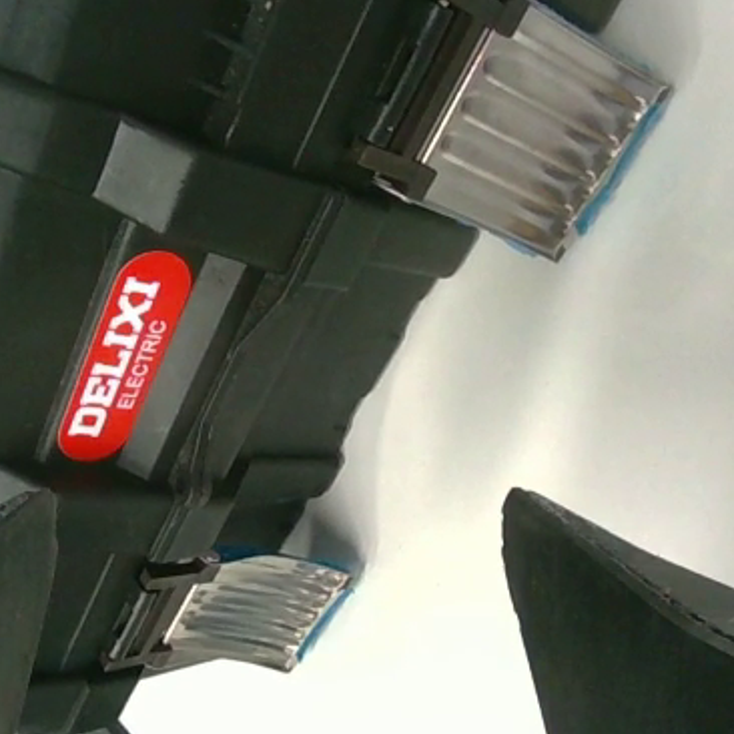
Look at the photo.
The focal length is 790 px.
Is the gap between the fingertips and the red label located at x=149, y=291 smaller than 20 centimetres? yes
